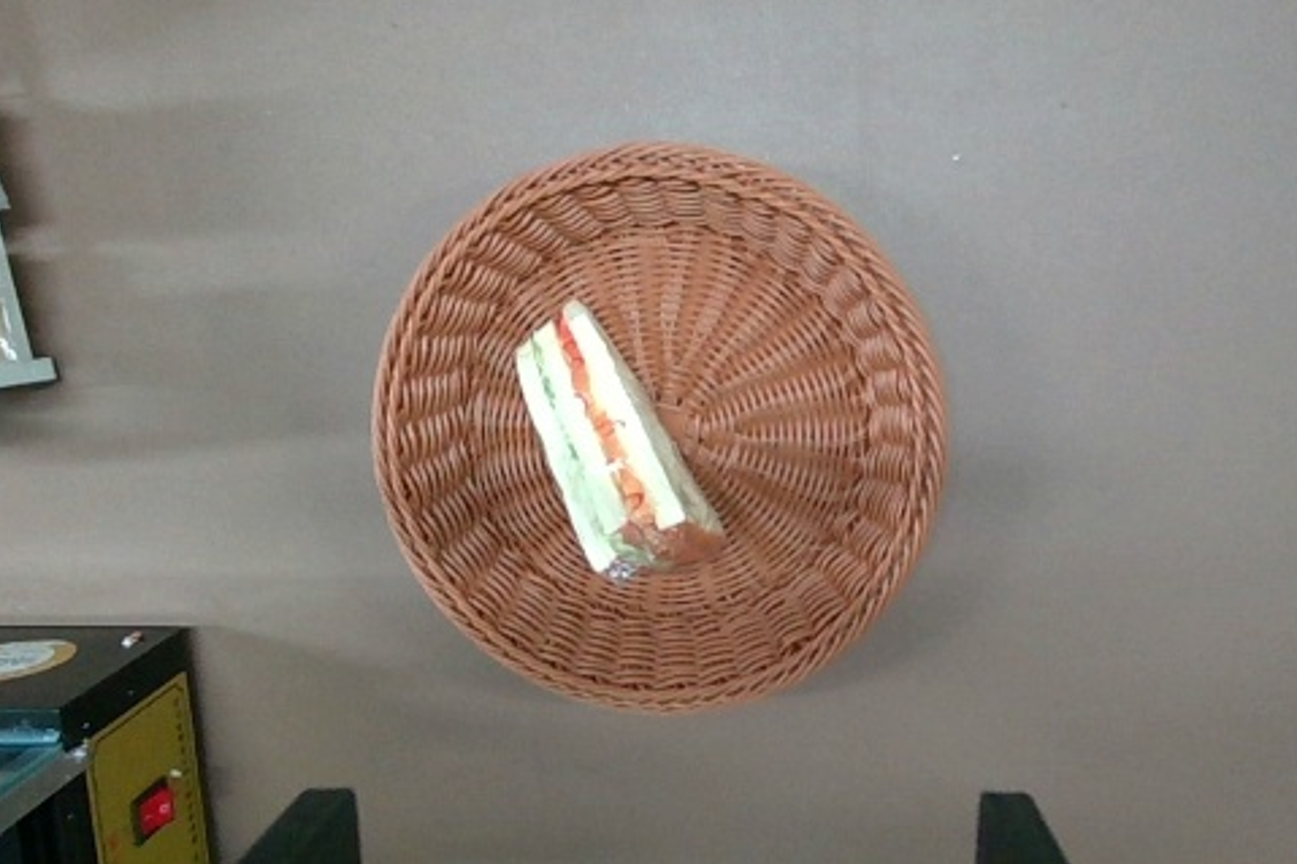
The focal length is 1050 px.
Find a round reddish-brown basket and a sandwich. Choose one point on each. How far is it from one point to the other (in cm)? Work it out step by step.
Round reddish-brown basket: at (775, 337), depth ≈ 56.8 cm
Sandwich: at (643, 518), depth ≈ 47.8 cm
Difference in the image plane ≈ 11.3 cm
Depth difference = 56.8 - 47.8 = 9.0 cm
Total distance = sqrt(difference in the image plane^2 + depth difference^2) = sqrt(11.3^2 + 9.0^2) = 14.4 cm
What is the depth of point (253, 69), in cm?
55.5
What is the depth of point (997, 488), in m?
0.595
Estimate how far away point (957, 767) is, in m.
0.628
